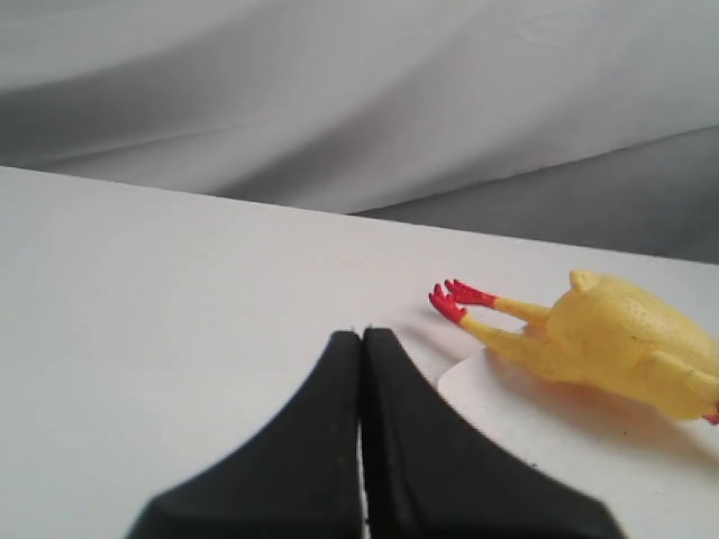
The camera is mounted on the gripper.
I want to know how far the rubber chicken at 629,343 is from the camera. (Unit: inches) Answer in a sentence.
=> That's 14.7 in.
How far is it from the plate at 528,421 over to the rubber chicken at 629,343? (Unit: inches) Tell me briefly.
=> Roughly 3.5 in.
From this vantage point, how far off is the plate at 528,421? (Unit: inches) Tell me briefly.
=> Maybe 15.6 in.
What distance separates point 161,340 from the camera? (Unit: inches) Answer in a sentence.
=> I'd say 17.4 in.
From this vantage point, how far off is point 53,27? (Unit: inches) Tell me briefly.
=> About 32.3 in.
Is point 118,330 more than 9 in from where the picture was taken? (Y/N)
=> Y
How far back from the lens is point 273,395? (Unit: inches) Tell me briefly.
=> 15.7 in.
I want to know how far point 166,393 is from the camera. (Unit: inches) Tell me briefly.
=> Roughly 15.4 in.
